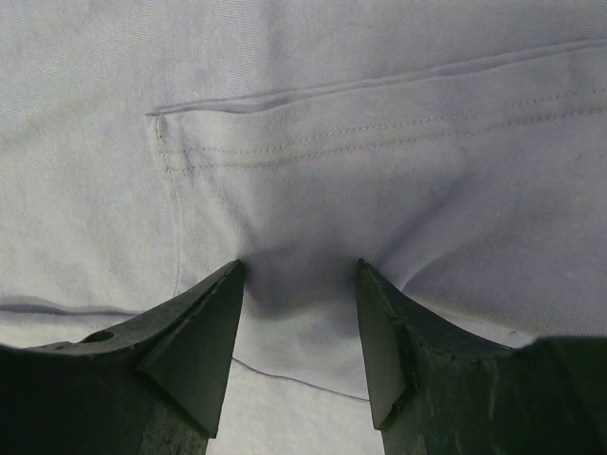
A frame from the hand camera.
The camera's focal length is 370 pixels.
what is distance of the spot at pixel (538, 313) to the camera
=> 0.139 meters
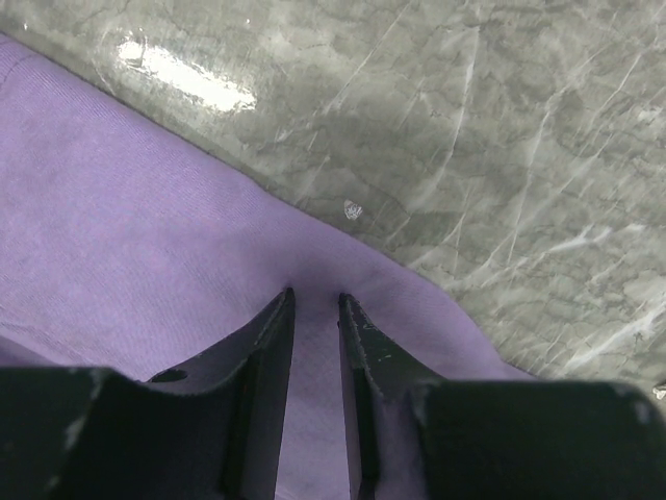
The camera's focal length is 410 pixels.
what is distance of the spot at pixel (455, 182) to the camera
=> 0.150 meters
